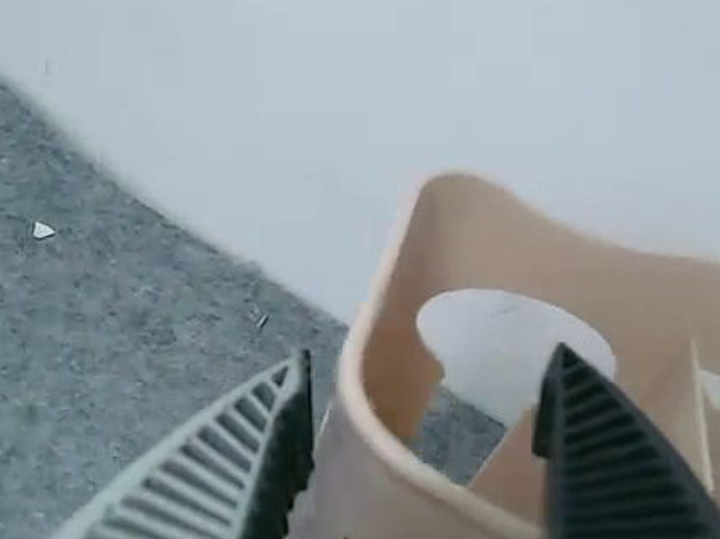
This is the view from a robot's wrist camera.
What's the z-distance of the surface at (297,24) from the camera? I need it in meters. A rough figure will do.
Approx. 0.32 meters

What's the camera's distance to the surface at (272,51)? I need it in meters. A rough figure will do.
Approx. 0.33 meters

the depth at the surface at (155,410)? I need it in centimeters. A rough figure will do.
Approx. 27 centimeters

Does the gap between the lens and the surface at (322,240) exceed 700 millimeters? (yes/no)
No

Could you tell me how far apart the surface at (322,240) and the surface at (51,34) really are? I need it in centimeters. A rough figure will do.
Approx. 16 centimeters

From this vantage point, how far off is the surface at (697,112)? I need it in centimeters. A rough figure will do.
Approx. 28 centimeters

